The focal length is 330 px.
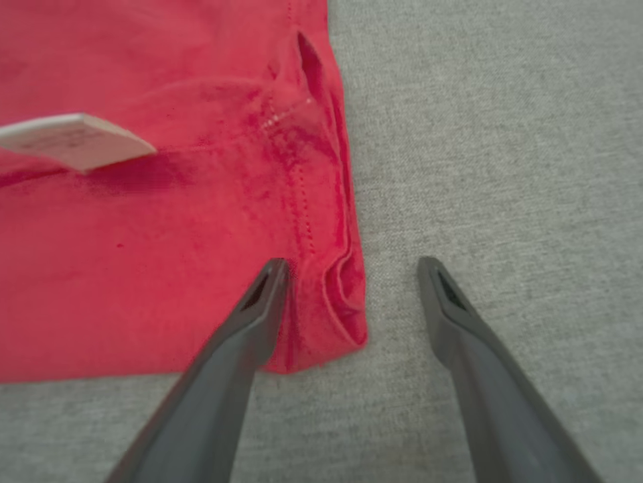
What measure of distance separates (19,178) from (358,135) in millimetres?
126

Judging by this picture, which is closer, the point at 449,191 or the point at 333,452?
the point at 333,452

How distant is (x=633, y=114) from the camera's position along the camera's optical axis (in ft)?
0.36

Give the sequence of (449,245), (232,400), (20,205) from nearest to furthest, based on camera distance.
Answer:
1. (232,400)
2. (449,245)
3. (20,205)

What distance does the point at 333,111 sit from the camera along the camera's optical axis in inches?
4.72

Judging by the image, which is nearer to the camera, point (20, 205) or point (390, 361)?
point (390, 361)

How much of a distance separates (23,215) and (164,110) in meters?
0.06

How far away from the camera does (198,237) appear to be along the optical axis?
0.366 feet

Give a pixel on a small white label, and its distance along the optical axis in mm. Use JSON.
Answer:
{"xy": [65, 139], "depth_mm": 92}

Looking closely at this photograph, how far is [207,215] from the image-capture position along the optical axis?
0.11 m

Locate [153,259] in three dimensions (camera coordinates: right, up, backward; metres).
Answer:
(-0.054, -0.006, -0.111)

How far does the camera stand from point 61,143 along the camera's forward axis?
0.09 m

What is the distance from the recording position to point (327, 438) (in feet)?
0.28

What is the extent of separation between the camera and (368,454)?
0.269 feet

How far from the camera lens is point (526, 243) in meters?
0.10

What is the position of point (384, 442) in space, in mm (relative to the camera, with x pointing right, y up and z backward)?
(16, -51, -82)

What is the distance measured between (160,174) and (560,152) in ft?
0.46

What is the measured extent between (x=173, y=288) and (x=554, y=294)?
11.4 cm
